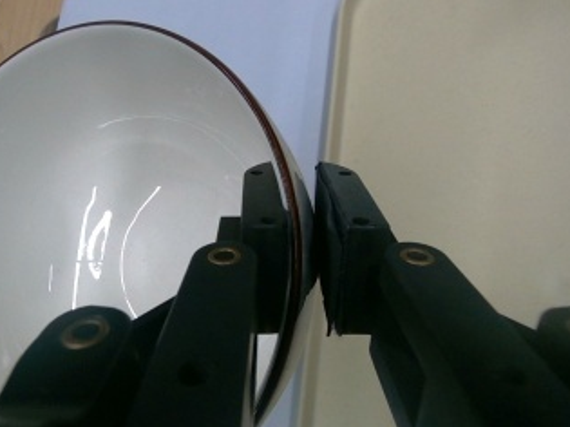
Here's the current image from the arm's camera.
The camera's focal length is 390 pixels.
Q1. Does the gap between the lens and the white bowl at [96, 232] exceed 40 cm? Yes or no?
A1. no

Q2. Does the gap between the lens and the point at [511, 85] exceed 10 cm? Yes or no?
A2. yes

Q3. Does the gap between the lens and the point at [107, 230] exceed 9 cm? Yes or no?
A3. yes

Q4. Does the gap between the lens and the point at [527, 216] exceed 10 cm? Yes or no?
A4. yes

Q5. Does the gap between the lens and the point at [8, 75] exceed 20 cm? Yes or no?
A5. no

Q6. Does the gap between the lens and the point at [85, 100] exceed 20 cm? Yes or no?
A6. no

